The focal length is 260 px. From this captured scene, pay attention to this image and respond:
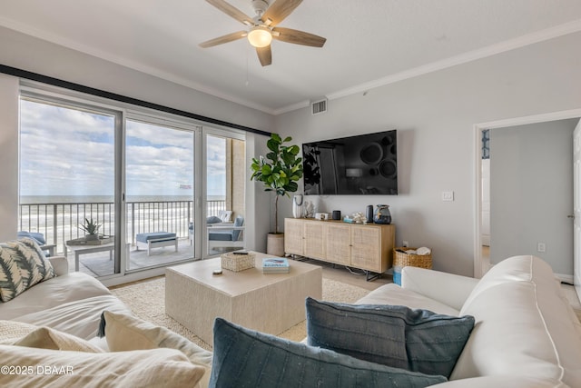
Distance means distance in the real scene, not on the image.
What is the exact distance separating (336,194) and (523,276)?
3.08m

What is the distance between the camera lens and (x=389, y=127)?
361cm

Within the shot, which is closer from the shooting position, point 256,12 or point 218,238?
point 256,12

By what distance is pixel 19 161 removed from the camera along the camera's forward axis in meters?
2.61

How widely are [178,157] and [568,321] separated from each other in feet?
13.1

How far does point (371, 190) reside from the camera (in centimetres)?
364

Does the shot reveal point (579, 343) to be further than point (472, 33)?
No

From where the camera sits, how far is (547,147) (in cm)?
338

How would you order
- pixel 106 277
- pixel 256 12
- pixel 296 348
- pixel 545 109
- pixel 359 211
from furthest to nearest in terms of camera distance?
pixel 359 211 > pixel 106 277 > pixel 545 109 > pixel 256 12 > pixel 296 348

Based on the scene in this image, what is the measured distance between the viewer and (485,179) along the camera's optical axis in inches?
210

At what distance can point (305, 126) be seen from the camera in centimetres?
455

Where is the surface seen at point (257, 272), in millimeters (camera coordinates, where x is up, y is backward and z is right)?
(-676, -2232, -287)

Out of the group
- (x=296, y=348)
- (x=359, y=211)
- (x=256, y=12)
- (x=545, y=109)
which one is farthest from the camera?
(x=359, y=211)

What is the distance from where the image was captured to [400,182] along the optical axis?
3529mm

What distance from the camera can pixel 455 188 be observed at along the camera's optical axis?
3094 millimetres

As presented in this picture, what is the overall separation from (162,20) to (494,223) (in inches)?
193

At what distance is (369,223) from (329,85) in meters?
2.11

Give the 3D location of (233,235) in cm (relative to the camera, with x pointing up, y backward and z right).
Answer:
(-71, -437, -96)

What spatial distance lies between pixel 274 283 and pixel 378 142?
249cm

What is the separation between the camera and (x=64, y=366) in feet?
1.57

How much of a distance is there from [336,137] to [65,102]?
3487 millimetres

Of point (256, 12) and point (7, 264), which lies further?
point (256, 12)

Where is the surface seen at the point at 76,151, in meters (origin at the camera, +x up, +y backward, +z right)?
(0.49, -2.96, -2.45)
